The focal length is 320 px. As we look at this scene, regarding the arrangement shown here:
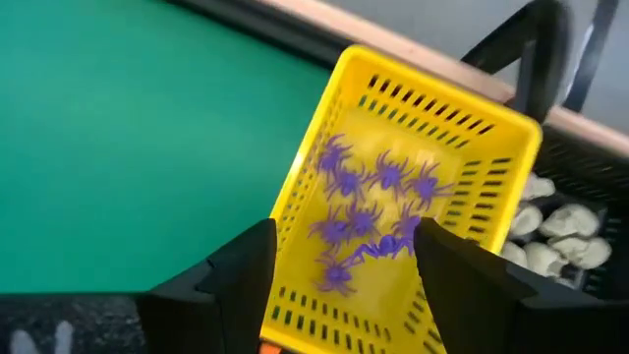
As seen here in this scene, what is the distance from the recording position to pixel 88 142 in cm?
22.5

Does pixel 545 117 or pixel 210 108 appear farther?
pixel 210 108

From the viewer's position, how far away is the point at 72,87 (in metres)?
0.23

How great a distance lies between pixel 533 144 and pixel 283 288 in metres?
0.16

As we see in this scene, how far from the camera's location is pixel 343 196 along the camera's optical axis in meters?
0.21

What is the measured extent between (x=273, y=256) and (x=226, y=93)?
16.5cm

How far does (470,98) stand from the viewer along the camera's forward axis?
0.16 m

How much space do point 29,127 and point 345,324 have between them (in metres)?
0.26

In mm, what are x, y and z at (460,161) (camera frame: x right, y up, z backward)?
(94, 11, -210)

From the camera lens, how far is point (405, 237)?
208 mm

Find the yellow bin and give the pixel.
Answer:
(295, 211)

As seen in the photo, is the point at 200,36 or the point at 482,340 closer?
the point at 482,340

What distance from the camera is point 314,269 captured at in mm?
204

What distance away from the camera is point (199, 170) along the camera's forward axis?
22.5cm

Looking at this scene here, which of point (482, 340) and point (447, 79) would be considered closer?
point (482, 340)

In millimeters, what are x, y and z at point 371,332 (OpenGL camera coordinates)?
(32, -93, -190)

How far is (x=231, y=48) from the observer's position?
232 millimetres

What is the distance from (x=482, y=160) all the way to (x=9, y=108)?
0.33m
